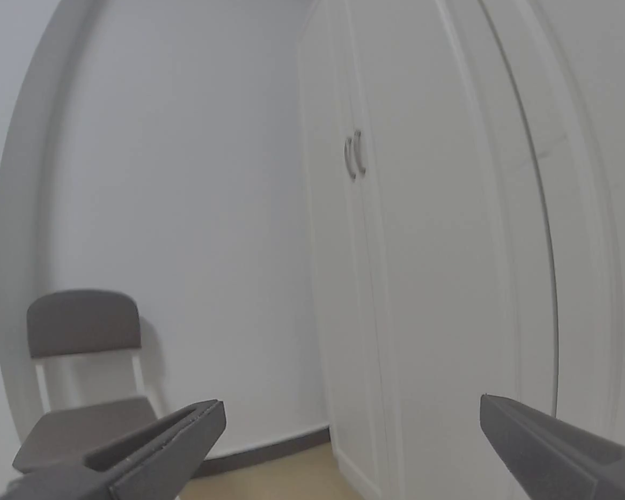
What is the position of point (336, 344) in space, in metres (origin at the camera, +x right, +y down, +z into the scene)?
(0.070, 0.286, 0.811)

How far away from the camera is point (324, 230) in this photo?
0.844m

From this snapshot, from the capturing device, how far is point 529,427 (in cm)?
5.5

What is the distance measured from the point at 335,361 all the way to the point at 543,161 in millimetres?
765

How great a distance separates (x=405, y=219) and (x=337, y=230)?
0.944ft

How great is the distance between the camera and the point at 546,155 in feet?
0.776

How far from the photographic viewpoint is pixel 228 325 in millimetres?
1063

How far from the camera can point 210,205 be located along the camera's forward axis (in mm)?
1094

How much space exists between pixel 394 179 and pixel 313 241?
46.6 centimetres

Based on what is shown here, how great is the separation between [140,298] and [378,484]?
1.014 m

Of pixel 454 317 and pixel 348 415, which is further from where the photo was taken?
pixel 348 415

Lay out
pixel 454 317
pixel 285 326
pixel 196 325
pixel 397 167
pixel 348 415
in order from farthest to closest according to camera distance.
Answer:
pixel 285 326, pixel 196 325, pixel 348 415, pixel 397 167, pixel 454 317

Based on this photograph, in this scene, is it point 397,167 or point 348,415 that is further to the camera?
point 348,415

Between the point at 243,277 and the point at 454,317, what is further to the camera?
the point at 243,277

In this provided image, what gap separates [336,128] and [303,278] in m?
0.653

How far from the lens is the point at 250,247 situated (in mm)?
1130

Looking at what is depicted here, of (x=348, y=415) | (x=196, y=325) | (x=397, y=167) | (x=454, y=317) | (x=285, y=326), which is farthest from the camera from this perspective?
(x=285, y=326)

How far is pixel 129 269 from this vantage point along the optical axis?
3.142ft

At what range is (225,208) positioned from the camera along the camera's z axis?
1.114 m

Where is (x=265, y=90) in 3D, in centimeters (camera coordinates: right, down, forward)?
(-23.8, -75.5, 122.9)

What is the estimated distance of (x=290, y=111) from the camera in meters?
1.261

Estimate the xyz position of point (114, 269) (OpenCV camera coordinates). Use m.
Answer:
(-0.746, 0.062, 0.938)

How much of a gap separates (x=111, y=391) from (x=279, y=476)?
72.7 cm
